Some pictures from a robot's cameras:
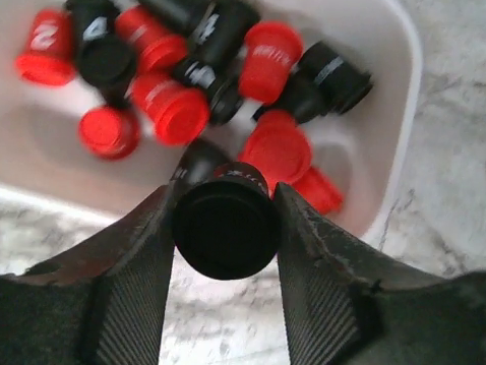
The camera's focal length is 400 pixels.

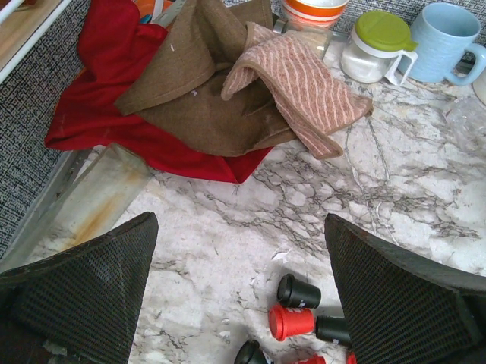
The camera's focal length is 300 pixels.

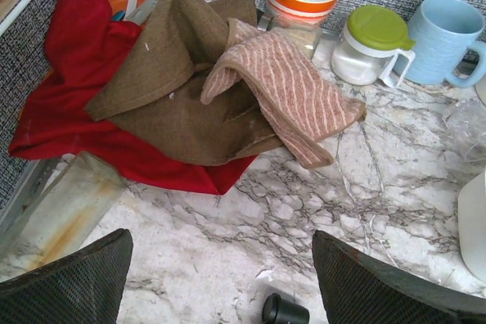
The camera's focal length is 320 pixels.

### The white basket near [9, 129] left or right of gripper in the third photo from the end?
left

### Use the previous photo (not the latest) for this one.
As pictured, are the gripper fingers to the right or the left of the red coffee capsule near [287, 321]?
left

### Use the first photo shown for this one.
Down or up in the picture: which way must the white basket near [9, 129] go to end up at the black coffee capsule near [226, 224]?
down

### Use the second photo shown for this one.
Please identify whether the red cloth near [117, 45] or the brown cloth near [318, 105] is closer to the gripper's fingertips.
brown cloth

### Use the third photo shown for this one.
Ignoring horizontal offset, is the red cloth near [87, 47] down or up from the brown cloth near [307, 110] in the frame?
up

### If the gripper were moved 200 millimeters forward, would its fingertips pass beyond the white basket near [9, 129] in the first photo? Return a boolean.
true

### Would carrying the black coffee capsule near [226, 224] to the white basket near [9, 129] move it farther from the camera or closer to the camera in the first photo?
farther

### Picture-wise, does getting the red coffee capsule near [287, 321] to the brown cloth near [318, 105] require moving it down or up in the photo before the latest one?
up

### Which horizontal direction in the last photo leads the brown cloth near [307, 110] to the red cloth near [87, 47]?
left

